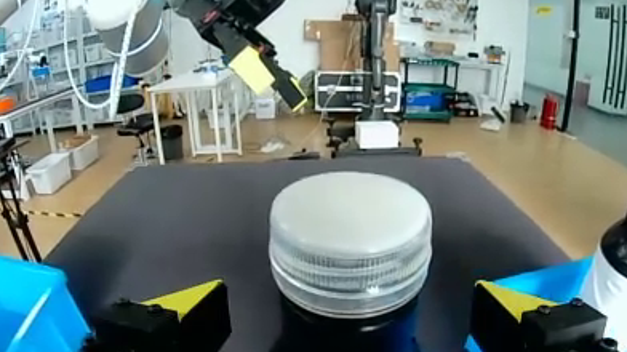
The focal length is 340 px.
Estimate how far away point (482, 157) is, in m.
2.860
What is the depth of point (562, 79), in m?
3.844
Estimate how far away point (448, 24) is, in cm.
424.2
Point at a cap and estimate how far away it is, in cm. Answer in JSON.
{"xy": [349, 234], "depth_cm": 7.0}
